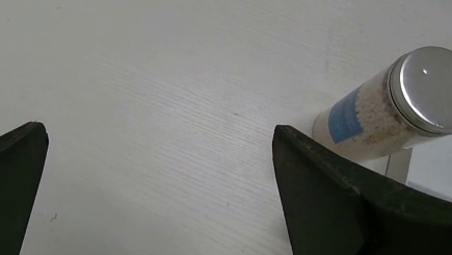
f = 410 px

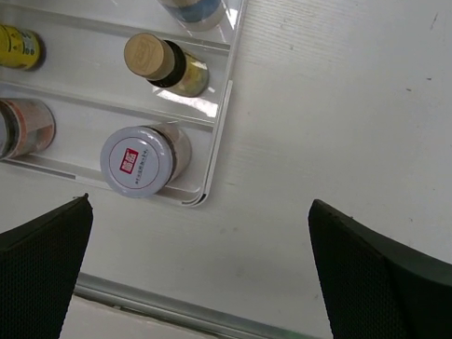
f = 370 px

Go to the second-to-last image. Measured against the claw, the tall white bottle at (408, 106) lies right.
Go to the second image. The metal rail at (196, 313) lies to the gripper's left.
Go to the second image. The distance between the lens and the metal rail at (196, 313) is 0.443m.
